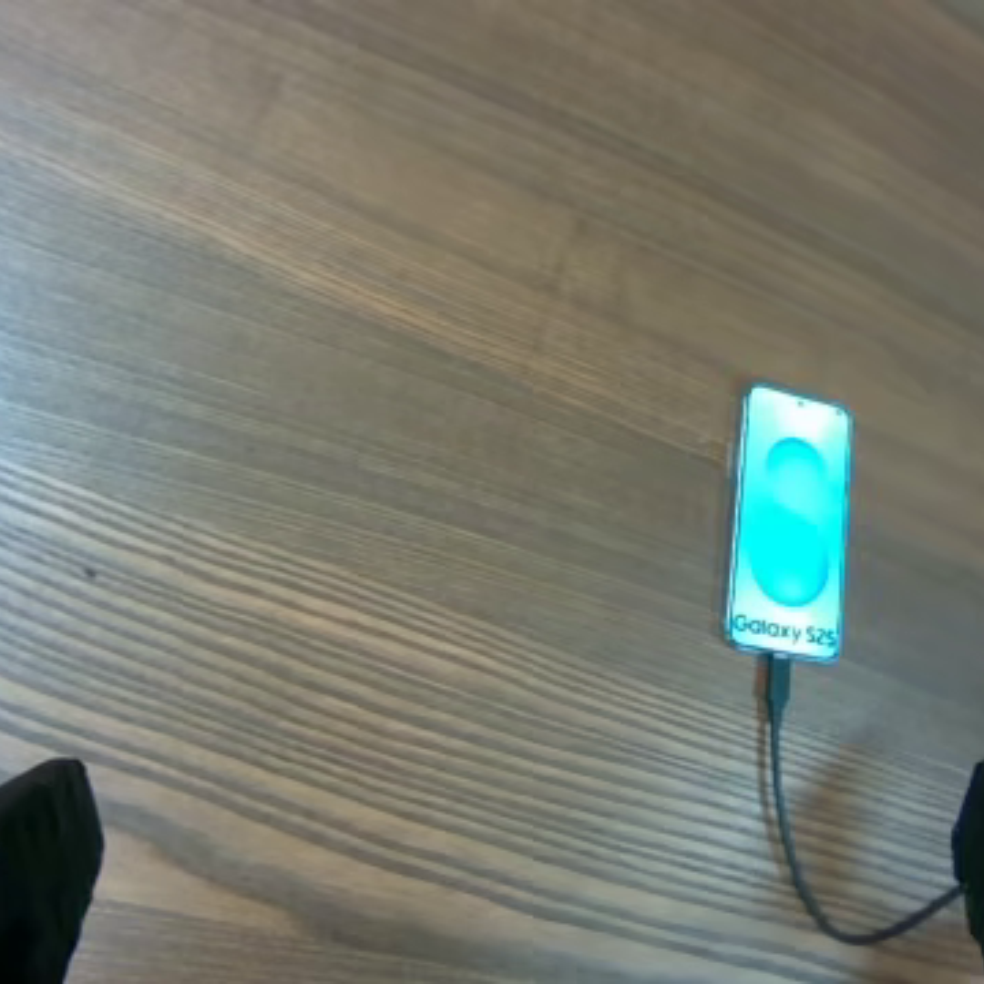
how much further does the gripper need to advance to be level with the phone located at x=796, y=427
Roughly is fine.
39 centimeters

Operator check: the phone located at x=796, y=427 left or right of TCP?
right

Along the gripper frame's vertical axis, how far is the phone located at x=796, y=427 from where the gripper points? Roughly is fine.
down 11 centimeters

